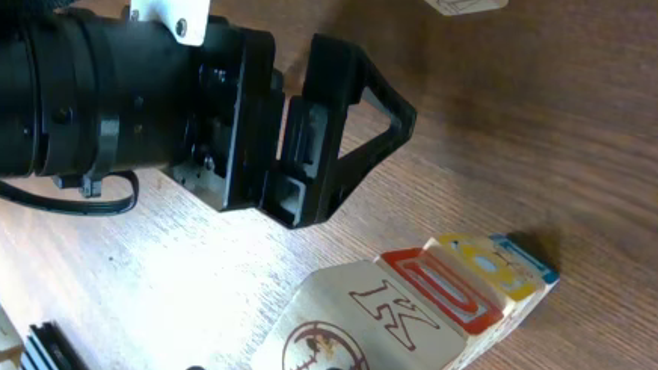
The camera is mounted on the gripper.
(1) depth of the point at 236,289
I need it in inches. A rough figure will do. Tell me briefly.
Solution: It's roughly 13 inches from the lens.
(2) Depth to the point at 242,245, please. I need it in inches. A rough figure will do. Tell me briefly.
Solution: 12 inches or so.
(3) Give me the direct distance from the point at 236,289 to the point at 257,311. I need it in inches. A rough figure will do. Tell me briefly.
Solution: About 1 inch, straight-line.
